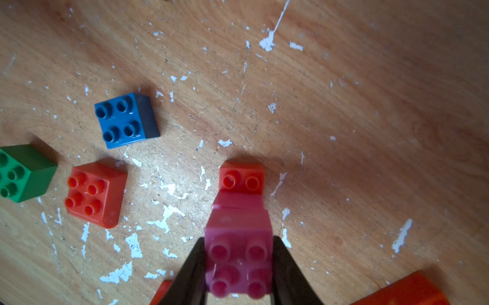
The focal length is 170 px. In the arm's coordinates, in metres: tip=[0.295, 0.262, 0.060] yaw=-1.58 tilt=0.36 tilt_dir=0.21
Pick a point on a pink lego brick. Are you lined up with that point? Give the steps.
Pink lego brick: at (238, 263)
Where the gripper would land: (240, 246)
Offset right in the image ≈ 0.001 m
Offset up in the image ≈ 0.008 m, ignoring height (the point only appears below the landing spot because of the viewpoint)
Image right, in the arm's axes = (cos(yaw), sin(yaw)) = (cos(-1.58), sin(-1.58)) = (-0.009, -1.000)
Image up, in the arm's axes = (-sin(yaw), cos(yaw)) = (1.000, -0.009)
Move = offset right × image right + offset up × image up = 0.001 × (-0.009, -1.000) + 0.008 × (1.000, -0.009) = (0.008, -0.001) m
Goal = tip + move = (0.295, 0.262) + (0.008, -0.001) = (0.303, 0.261) m
Length of the move = √(0.008² + (-0.001)²) = 0.008 m
Lined up (within 0.02 m)? 0.008 < 0.02, so yes
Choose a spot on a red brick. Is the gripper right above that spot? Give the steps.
Red brick: at (241, 179)
Where the gripper would land: (240, 246)
Offset right in the image ≈ -0.001 m
Offset up in the image ≈ 0.029 m
Image right, in the arm's axes = (cos(yaw), sin(yaw)) = (cos(-1.58), sin(-1.58)) = (-0.009, -1.000)
Image up, in the arm's axes = (-sin(yaw), cos(yaw)) = (1.000, -0.009)
Move = offset right × image right + offset up × image up = -0.001 × (-0.009, -1.000) + 0.029 × (1.000, -0.009) = (0.029, 0.001) m
Goal = tip + move = (0.295, 0.262) + (0.029, 0.001) = (0.324, 0.263) m
Length of the move = √(0.029² + 0.001²) = 0.029 m
Lined up (within 0.02 m)? 0.029 ≥ 0.02, so no
